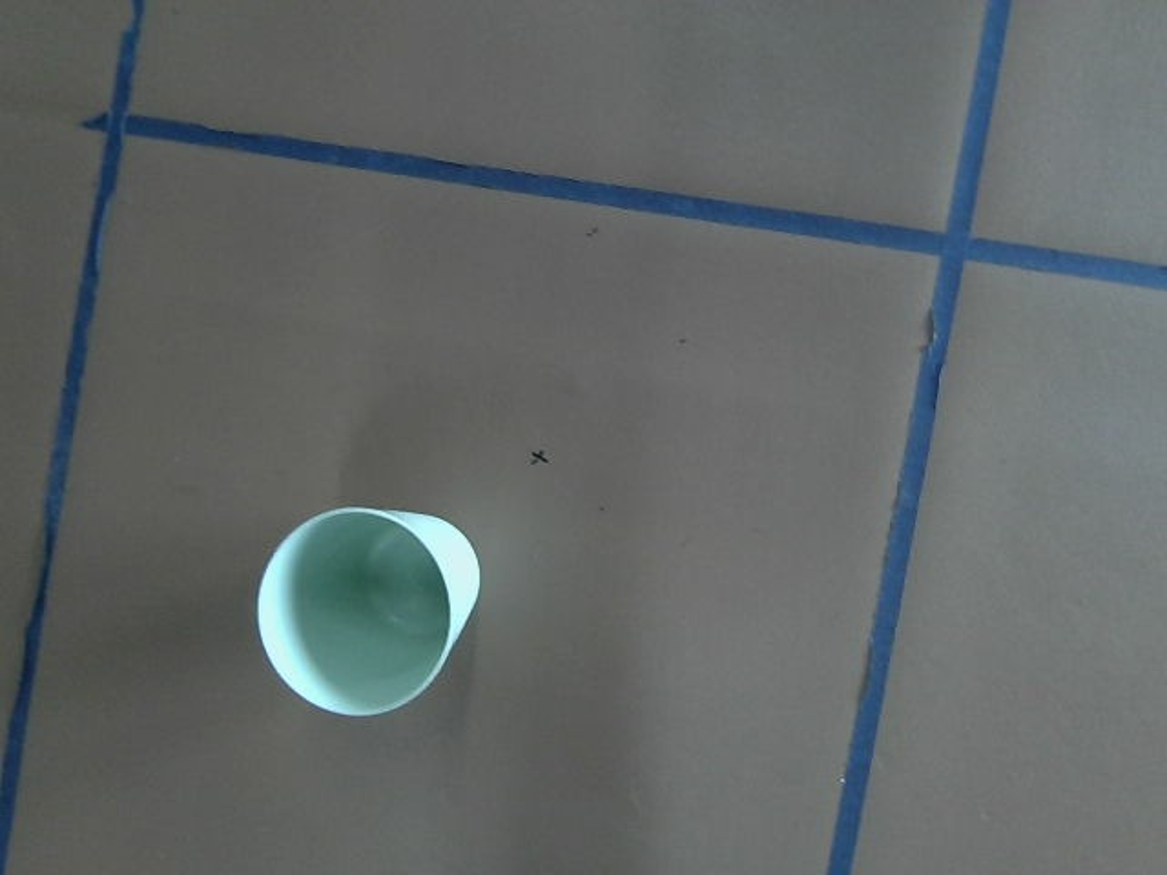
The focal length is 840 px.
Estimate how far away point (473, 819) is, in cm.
39.4
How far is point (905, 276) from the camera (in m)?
0.373
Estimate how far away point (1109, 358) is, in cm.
36.4
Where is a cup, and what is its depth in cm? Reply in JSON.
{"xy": [367, 591], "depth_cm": 39.2}
